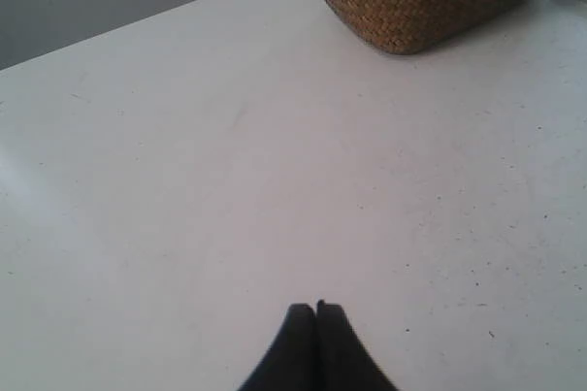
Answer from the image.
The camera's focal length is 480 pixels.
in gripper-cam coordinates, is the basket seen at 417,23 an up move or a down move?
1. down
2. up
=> 2
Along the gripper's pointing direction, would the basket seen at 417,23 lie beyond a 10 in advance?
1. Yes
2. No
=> 1
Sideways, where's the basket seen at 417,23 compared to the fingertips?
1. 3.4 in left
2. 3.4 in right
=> 2
